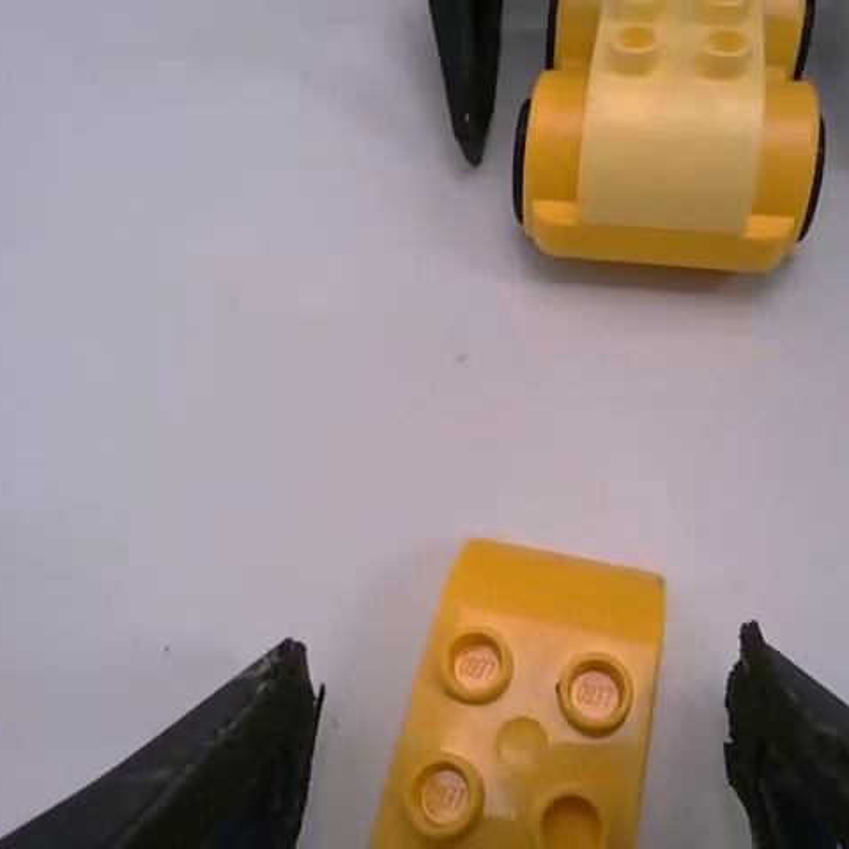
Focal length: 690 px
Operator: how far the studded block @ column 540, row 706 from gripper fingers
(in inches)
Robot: Roughly 0.3 in
